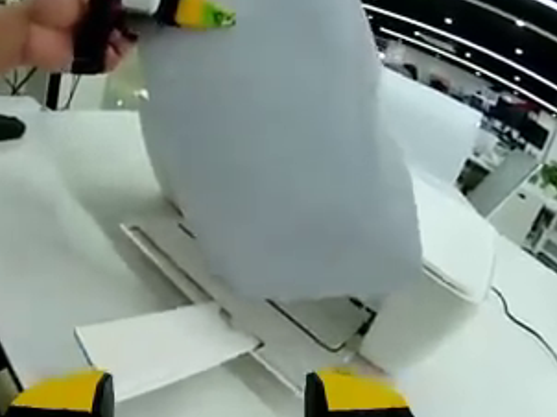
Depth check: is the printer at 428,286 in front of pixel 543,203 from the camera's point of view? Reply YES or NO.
YES.
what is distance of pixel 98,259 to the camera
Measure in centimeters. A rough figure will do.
36 cm.
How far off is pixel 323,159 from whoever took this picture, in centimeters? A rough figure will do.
30 cm.
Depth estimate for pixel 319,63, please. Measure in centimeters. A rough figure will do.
31 cm.
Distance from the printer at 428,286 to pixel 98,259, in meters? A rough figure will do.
0.31 m.
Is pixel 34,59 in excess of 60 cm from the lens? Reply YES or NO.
NO.
